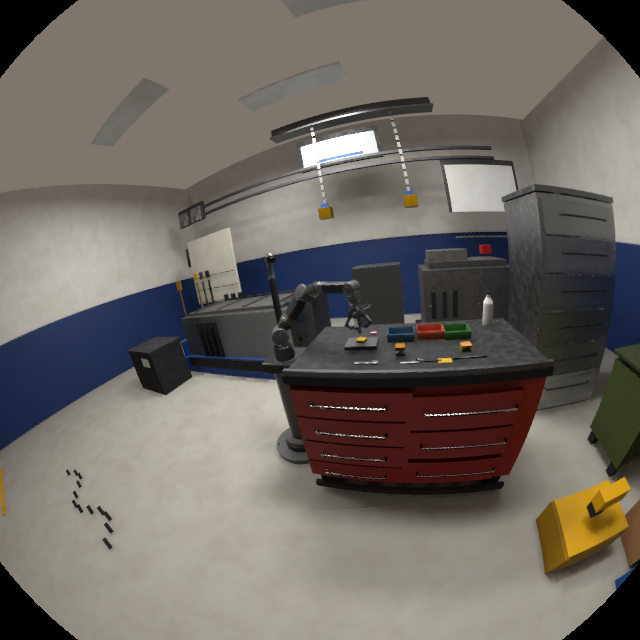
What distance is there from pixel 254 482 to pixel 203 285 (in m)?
4.435

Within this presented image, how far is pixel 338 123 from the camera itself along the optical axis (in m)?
3.151

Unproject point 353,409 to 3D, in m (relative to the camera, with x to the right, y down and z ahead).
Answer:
(0.152, 0.405, 1.037)

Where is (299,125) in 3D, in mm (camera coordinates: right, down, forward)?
(-353, -3346, 3211)

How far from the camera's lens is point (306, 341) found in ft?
10.277

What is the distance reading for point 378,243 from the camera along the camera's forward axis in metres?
4.691

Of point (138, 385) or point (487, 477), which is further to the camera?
point (138, 385)

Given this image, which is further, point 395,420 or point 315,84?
point 315,84

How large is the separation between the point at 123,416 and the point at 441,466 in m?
3.695

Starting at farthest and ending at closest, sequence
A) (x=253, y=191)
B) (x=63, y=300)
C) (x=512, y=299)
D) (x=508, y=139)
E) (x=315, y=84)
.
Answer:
(x=253, y=191)
(x=508, y=139)
(x=63, y=300)
(x=315, y=84)
(x=512, y=299)

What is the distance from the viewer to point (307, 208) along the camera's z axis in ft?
16.350

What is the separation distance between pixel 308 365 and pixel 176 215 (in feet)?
21.474

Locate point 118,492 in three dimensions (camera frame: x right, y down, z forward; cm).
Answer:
(-178.1, 152.5, 120.2)

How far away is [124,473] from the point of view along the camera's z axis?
1.439 meters

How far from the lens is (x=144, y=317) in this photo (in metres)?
4.612

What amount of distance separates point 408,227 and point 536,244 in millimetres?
3489

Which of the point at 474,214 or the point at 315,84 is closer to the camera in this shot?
the point at 315,84

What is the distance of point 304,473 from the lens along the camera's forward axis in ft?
5.139

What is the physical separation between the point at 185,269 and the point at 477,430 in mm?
6983

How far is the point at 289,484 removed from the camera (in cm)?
147.2

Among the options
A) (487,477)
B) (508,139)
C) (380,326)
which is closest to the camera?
(487,477)

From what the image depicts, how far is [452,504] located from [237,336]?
3.101m

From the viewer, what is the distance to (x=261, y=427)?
7.126ft
